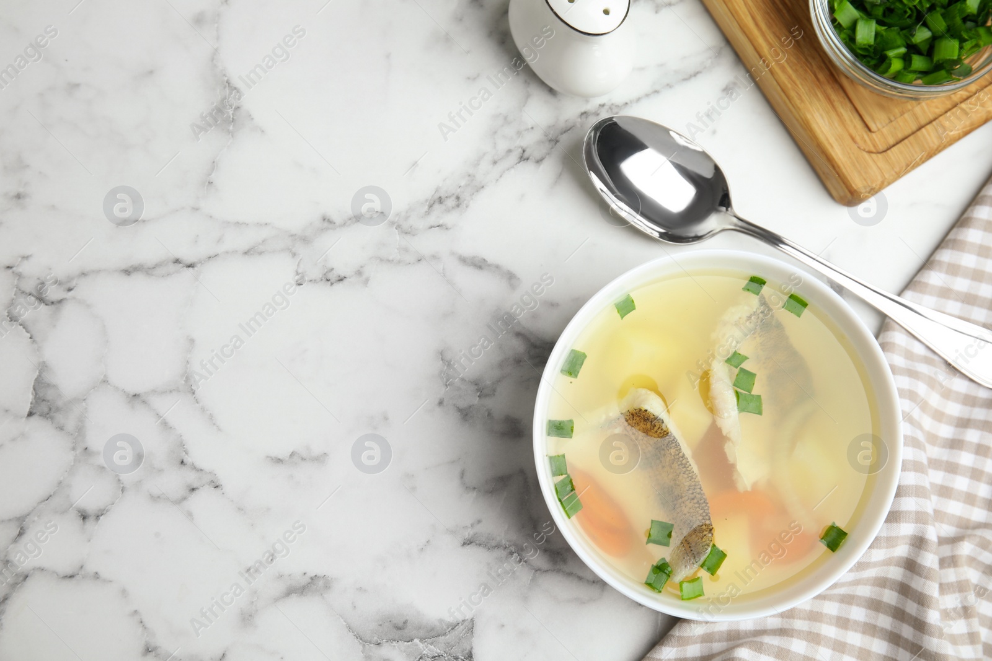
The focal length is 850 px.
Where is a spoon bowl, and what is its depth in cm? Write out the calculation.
Pixel: (657, 179)
Edge pixels: (589, 130), (728, 227)
Apparent size = √((728 − 589)² + (227 − 130)²) = 169 px
Real size ≈ 7.0 cm
Depth = focal length × real size ÷ apparent size = 850 × 7.0 ÷ 169 = 35.2 cm
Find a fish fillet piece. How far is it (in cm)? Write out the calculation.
Pixel: (773, 381)
Edge pixels: (753, 294), (759, 481)
Apparent size = √((759 − 753)² + (481 − 294)²) = 187 px
Real size ≈ 7.3 cm
Depth = focal length × real size ÷ apparent size = 850 × 7.3 ÷ 187 = 33.2 cm
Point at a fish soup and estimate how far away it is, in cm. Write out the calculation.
Pixel: (712, 435)
Edge pixels: (674, 599), (748, 274)
Apparent size = √((748 − 674)² + (599 − 274)²) = 333 px
Real size ≈ 13.0 cm
Depth = focal length × real size ÷ apparent size = 850 × 13.0 ÷ 333 = 33.2 cm
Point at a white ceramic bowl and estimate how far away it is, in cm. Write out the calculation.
Pixel: (876, 485)
Edge pixels: (659, 259), (808, 598)
Apparent size = √((808 − 659)² + (598 − 259)²) = 370 px
Real size ≈ 13.9 cm
Depth = focal length × real size ÷ apparent size = 850 × 13.9 ÷ 370 = 31.9 cm
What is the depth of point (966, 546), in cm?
35.3
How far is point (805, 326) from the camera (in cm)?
33.3
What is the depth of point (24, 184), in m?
0.34
